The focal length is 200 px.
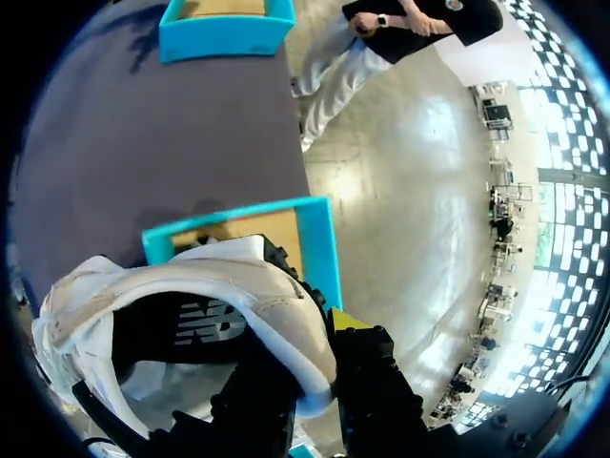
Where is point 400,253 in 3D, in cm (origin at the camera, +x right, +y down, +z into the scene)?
(87.8, 19.7, 200.8)

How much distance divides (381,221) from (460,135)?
3.227 metres

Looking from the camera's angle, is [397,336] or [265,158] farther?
[397,336]

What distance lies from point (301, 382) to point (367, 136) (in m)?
1.864

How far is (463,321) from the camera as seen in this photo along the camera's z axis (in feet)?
13.568

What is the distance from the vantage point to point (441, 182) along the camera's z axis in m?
2.433

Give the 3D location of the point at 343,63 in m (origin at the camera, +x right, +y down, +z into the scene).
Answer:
(0.124, -0.839, 0.713)

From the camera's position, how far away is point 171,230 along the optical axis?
0.696 feet

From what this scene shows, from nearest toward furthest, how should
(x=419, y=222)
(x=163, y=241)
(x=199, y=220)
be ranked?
(x=199, y=220) < (x=163, y=241) < (x=419, y=222)

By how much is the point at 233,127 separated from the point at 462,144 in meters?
4.418

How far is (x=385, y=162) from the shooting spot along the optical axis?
1752mm

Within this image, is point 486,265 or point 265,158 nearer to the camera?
point 265,158

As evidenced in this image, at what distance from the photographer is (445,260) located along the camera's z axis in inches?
107.38

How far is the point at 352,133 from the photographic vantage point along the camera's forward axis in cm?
151.9

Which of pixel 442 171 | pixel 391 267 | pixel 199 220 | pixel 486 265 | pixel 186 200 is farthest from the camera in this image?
pixel 486 265

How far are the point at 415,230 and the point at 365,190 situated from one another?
91.4 cm

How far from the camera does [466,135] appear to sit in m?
3.213

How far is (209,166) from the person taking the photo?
345mm

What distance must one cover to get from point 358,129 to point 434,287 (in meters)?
2.468

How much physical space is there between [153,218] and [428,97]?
3507 millimetres

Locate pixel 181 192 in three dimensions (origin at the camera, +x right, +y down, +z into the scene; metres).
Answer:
(-0.268, -0.083, 0.321)

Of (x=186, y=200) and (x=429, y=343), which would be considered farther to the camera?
(x=429, y=343)

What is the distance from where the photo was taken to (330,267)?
0.367 m
